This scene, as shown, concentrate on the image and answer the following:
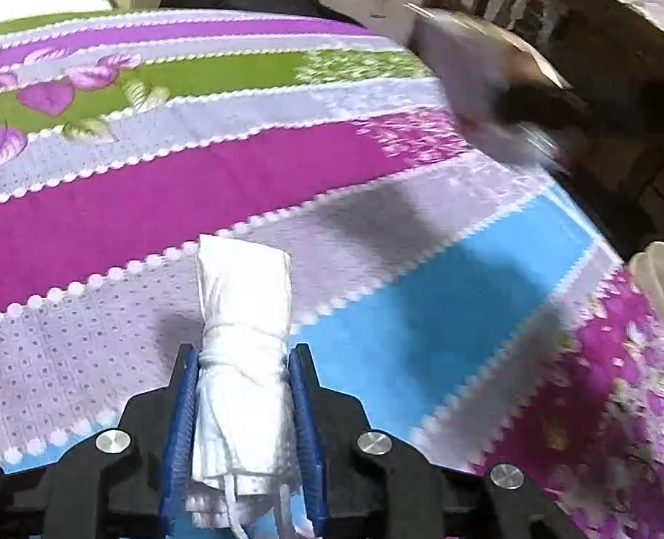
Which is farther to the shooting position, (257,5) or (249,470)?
(257,5)

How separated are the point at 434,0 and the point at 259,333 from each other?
187.2 cm

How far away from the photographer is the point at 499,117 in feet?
0.54

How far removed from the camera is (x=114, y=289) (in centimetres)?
16.0

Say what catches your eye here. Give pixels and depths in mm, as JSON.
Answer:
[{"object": "rolled face mask", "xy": [243, 362], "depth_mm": 113}, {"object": "tablecloth", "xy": [72, 213], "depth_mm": 176}]

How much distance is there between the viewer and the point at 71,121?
21.6 centimetres

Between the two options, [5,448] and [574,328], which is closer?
[5,448]

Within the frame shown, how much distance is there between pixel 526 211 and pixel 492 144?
0.16 m

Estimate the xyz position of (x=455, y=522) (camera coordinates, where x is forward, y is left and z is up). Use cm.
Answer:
(7.4, -2.6, -4.8)

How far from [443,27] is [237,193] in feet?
0.42

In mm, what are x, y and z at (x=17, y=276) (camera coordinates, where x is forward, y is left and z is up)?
(146, 124, -4)

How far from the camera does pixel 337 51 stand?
40.8 centimetres

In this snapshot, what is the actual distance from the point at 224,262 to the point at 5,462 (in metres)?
0.10

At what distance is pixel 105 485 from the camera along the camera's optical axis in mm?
64

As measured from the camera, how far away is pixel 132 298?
16.1 centimetres

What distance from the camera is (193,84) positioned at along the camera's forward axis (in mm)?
283

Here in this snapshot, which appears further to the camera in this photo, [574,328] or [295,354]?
[574,328]

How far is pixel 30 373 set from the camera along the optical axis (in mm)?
126
